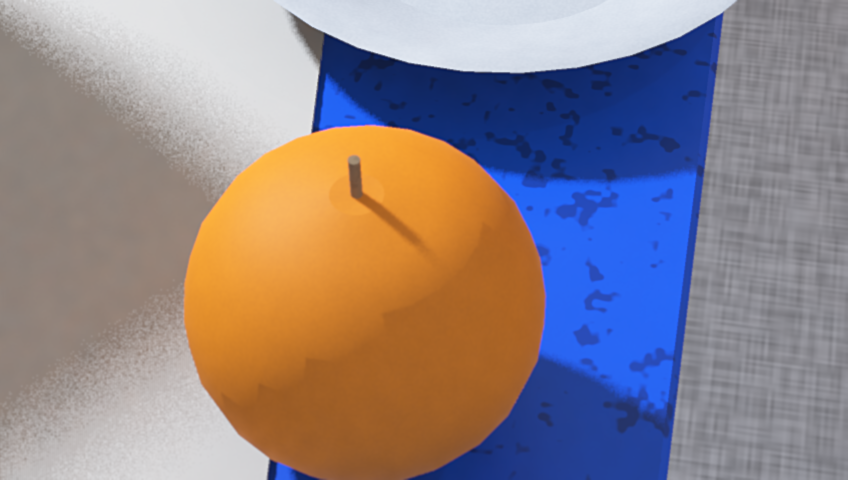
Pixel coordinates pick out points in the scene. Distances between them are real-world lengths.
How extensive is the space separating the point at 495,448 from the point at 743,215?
1.190m

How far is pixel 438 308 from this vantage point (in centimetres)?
35.3

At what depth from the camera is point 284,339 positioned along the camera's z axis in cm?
35.3

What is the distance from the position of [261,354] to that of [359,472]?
0.034 meters

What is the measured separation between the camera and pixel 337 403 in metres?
0.354

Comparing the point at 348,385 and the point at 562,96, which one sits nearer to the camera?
the point at 348,385

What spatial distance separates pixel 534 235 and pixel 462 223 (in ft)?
0.290

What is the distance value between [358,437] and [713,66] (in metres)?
0.177

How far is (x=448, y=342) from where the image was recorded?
354 millimetres

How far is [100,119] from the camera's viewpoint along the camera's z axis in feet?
1.554

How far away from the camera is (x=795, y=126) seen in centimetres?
163.3

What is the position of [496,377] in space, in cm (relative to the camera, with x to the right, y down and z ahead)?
(1.5, 2.8, 36.5)

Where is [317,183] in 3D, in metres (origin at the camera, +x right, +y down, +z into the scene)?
(-0.021, -0.011, 0.363)

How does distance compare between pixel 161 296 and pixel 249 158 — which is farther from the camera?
pixel 249 158

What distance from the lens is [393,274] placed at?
35.2 centimetres

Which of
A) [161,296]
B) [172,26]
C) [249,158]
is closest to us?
[161,296]

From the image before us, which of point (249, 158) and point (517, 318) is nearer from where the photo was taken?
point (517, 318)

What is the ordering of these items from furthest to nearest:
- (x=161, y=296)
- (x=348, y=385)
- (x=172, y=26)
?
1. (x=172, y=26)
2. (x=161, y=296)
3. (x=348, y=385)

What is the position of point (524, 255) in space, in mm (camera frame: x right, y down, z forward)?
(21, 3, 372)

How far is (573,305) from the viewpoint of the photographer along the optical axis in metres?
0.433

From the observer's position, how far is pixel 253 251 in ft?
1.178

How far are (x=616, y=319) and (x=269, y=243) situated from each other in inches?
4.20

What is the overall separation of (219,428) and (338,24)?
0.377ft
